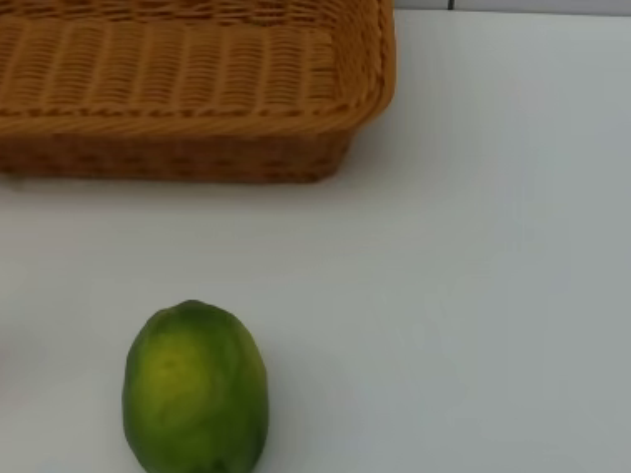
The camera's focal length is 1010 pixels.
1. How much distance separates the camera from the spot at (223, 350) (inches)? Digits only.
15.7
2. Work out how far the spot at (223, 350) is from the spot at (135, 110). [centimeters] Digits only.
16.5
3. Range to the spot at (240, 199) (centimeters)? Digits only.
55.0
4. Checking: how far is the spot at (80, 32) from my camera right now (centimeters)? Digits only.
65.4
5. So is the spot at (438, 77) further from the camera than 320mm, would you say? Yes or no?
Yes
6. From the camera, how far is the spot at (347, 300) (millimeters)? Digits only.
497
